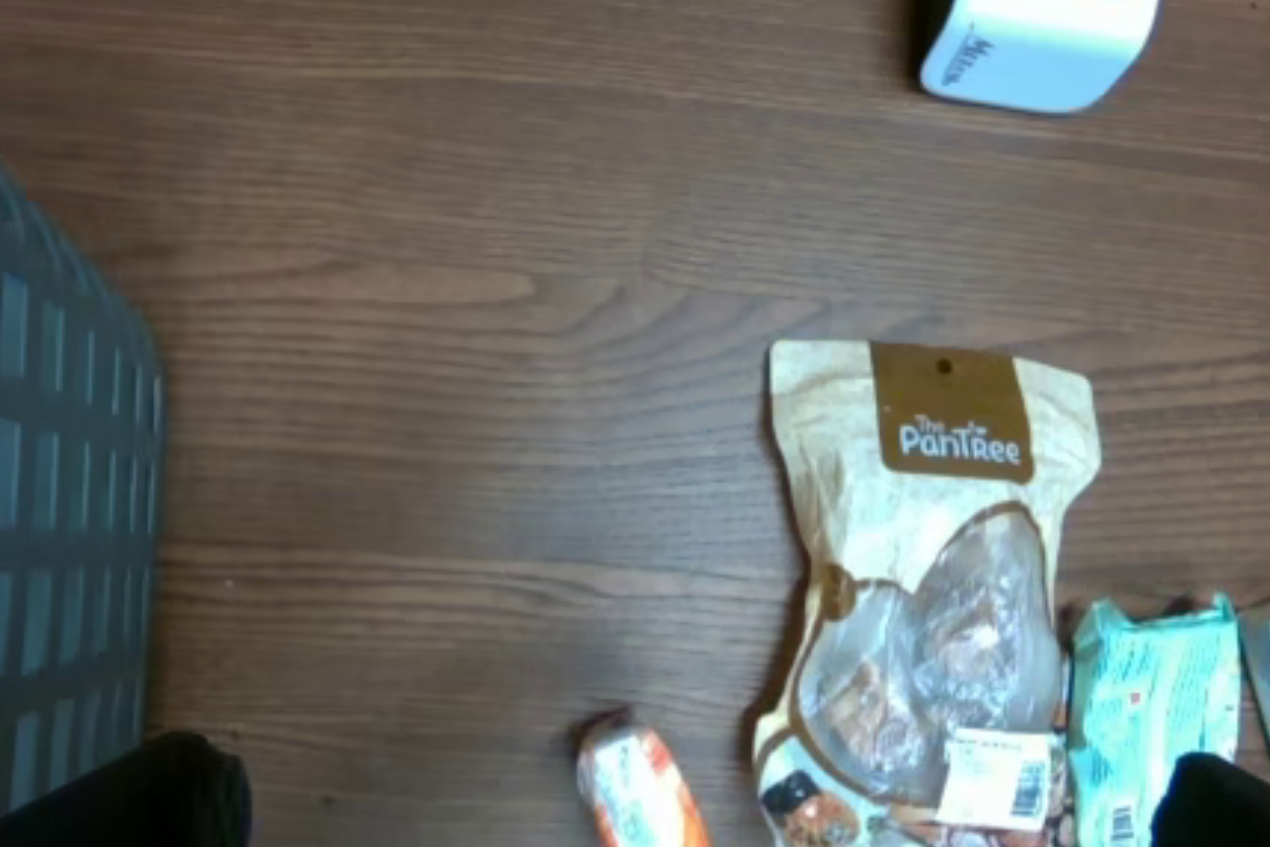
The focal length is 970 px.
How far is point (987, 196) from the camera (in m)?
0.453
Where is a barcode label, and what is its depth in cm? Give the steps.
Position in the image: (996, 795)
Endpoints: (991, 828), (999, 734)
Size in the image = √((999 - 991)² + (828 - 734)²) = 94 px
Real size ≈ 3.9 cm
Depth = focal length · real size / size in the image = 970 · 3.9 / 94 = 40.2 cm
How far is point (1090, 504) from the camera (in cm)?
44.4
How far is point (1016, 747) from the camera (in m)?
0.394
